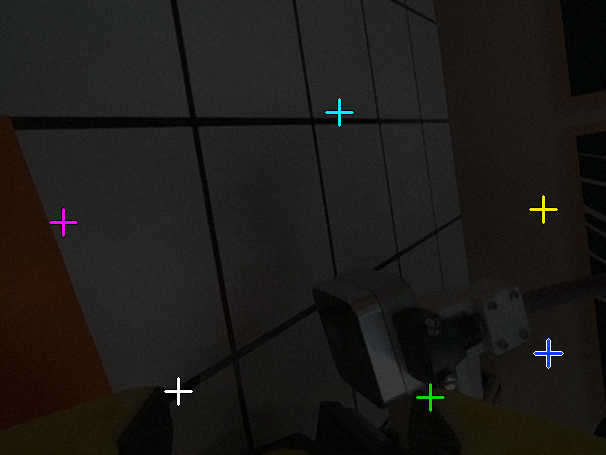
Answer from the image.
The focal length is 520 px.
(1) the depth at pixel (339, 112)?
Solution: Roughly 0.327 m
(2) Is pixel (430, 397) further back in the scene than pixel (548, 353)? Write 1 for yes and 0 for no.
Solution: 0
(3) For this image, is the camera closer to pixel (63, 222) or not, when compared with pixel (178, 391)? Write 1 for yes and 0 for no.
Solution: 1
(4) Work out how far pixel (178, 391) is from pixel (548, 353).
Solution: Roughly 0.532 m
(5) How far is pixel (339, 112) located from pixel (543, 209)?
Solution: Roughly 0.349 m
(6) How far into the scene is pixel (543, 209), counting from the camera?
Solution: Roughly 0.575 m
